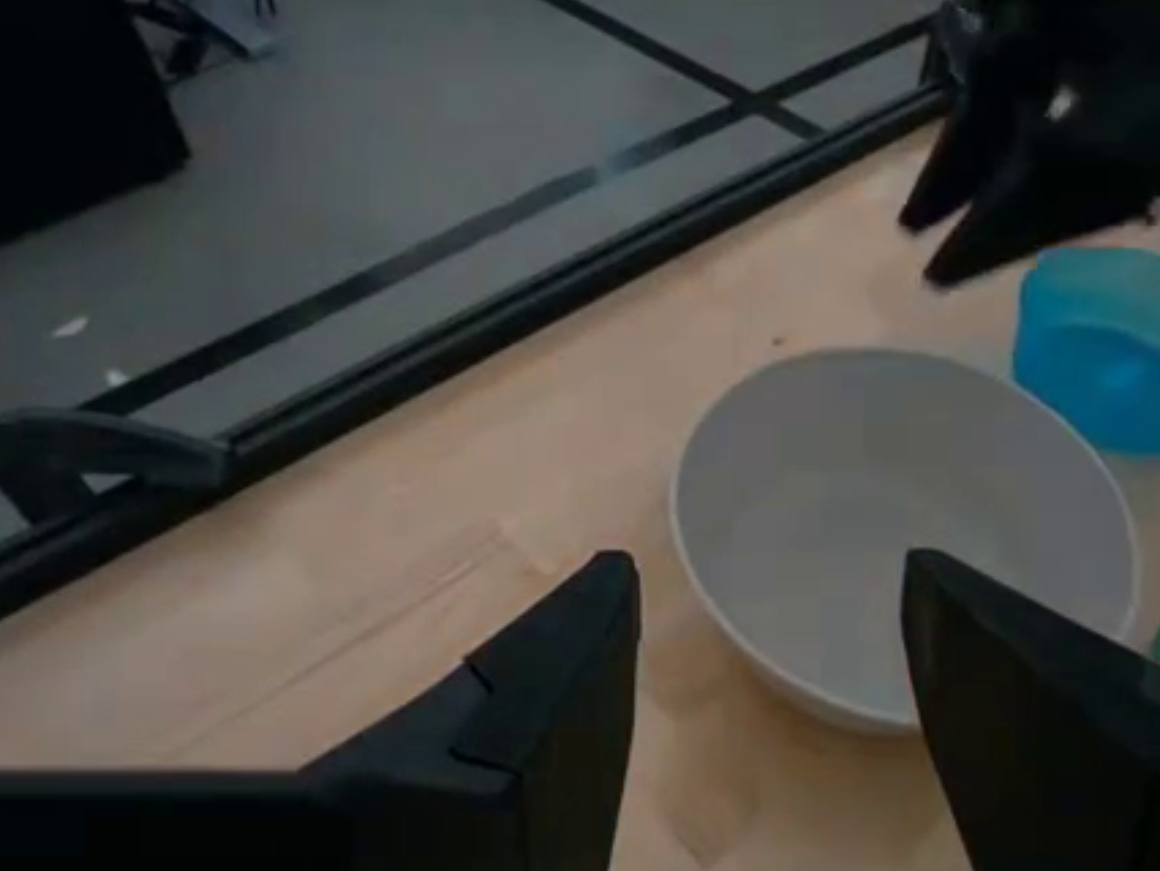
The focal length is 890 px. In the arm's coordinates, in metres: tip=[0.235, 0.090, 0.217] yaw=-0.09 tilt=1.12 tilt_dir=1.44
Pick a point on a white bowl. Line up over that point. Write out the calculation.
White bowl: at (872, 450)
Where the gripper would land: below the picture
Offset right in the picture ≈ 0.088 m
Offset up in the picture ≈ 0.218 m
Picture right, in the arm's axes = (cos(yaw), sin(yaw)) = (cos(-0.09), sin(-0.09)) = (0.996, -0.090)
Picture up, in the arm's axes = (-sin(yaw), cos(yaw)) = (0.090, 0.996)
Move = offset right × picture right + offset up × picture up = 0.088 × (0.996, -0.090) + 0.218 × (0.090, 0.996) = (0.107, 0.209) m
Goal = tip + move = (0.235, 0.090) + (0.107, 0.209) = (0.342, 0.299) m
Distance to move = √(0.107² + 0.209²) = 0.235 m
Lined up to begin with (within 0.02 m)? 0.235 ≥ 0.02, so no
